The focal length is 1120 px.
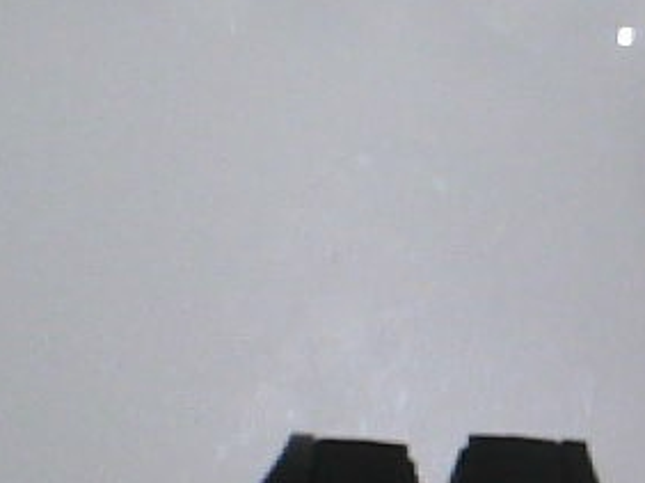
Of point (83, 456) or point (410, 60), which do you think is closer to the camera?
point (83, 456)

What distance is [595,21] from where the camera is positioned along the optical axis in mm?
555

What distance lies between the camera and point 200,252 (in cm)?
46.5

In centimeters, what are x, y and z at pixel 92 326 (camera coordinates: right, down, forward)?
(-8.8, 3.3, 44.2)

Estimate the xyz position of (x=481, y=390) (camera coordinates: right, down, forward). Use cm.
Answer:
(5.8, 5.5, 40.7)

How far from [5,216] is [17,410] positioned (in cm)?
10.3

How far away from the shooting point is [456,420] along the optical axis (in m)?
0.399

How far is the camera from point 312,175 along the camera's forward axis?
1.615ft

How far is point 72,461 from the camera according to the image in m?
0.400

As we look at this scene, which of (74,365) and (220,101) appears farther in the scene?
(220,101)

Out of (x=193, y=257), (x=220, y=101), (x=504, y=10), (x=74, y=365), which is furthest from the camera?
(x=504, y=10)

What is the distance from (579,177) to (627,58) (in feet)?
0.292

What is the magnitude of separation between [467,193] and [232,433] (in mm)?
150

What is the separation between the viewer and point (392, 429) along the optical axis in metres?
0.399

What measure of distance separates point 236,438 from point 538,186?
0.173 m

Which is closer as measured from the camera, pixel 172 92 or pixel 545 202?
pixel 545 202

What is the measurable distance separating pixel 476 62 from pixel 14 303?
0.239m

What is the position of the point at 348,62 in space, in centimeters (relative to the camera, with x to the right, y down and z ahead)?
(1.3, -8.6, 54.5)

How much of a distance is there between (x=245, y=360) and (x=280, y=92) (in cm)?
15.8

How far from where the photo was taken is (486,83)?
1.731 ft

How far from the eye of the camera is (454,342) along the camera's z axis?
16.67 inches

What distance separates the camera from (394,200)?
478 mm

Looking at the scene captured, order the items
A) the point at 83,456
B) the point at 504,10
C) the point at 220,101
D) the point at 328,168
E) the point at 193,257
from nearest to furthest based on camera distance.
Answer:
the point at 83,456 → the point at 193,257 → the point at 328,168 → the point at 220,101 → the point at 504,10
